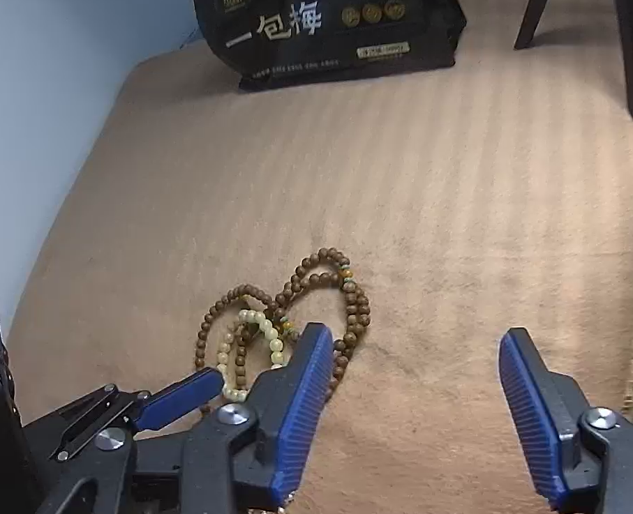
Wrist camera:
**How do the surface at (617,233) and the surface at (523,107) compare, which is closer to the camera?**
surface at (617,233)

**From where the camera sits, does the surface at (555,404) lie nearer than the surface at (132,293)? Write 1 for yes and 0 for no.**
1

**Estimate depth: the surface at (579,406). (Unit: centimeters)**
7.5

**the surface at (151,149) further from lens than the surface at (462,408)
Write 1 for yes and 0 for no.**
1

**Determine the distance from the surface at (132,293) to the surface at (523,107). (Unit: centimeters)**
35.3

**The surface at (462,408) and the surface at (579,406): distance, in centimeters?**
12.6

